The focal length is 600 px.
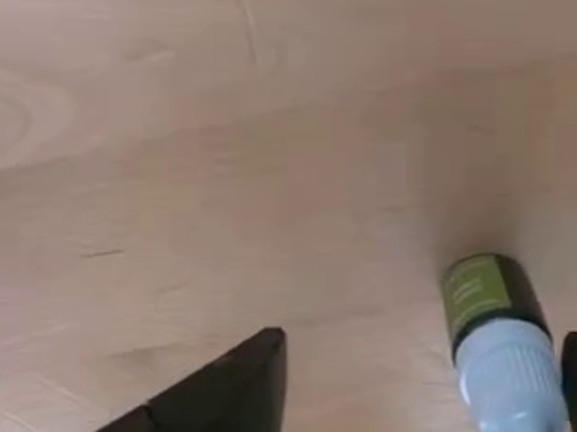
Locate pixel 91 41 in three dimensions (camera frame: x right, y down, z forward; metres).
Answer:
(-0.034, -0.031, 0.115)

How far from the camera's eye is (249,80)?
0.374 ft

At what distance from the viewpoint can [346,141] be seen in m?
0.117

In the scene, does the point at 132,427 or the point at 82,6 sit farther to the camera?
the point at 82,6

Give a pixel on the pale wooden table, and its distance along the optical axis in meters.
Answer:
[62, 195], 0.130 meters

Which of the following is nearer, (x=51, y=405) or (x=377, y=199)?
(x=377, y=199)

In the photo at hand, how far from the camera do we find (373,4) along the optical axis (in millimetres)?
105

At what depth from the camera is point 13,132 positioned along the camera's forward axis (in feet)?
0.409

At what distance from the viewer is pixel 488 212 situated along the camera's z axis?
0.120 m

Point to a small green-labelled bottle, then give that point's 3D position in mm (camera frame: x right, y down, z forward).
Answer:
[498,358], at (34, 23, 93)

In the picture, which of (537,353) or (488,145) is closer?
(537,353)

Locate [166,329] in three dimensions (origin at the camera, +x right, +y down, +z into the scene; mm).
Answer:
(-27, 26, 142)

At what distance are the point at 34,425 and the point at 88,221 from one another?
0.211ft

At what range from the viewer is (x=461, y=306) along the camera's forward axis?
0.111m

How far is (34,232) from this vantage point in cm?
13.4

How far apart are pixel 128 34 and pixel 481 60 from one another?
0.063 meters

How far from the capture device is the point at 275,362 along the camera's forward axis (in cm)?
9.3

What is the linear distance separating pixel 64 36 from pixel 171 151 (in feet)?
0.088

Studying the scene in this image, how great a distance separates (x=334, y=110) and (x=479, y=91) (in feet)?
0.089
